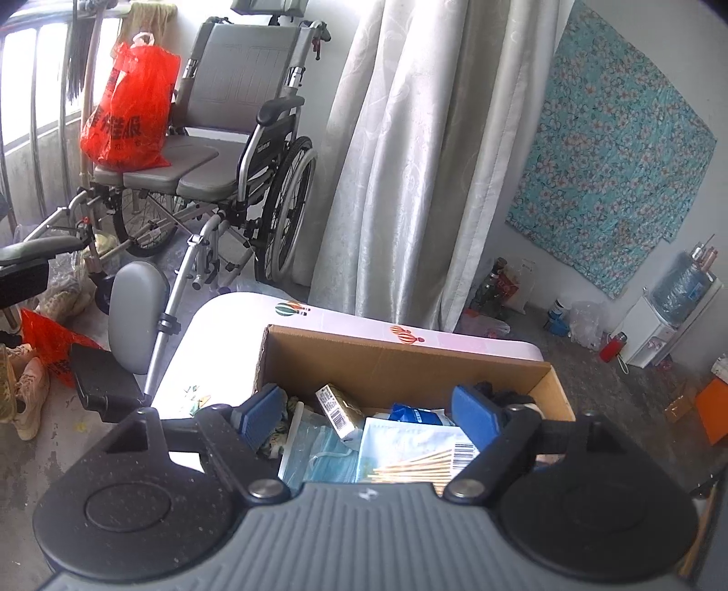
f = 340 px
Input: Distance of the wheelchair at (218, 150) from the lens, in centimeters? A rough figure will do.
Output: 87 cm, roughly.
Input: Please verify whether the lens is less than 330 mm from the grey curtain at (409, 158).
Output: No
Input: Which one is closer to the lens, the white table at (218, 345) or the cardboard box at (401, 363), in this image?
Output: The cardboard box, by the look of it.
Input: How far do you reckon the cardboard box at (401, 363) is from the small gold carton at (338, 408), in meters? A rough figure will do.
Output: They're about 0.09 m apart.
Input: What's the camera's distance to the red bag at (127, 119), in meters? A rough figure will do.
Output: About 0.56 m from the camera.
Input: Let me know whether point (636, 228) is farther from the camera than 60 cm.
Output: Yes
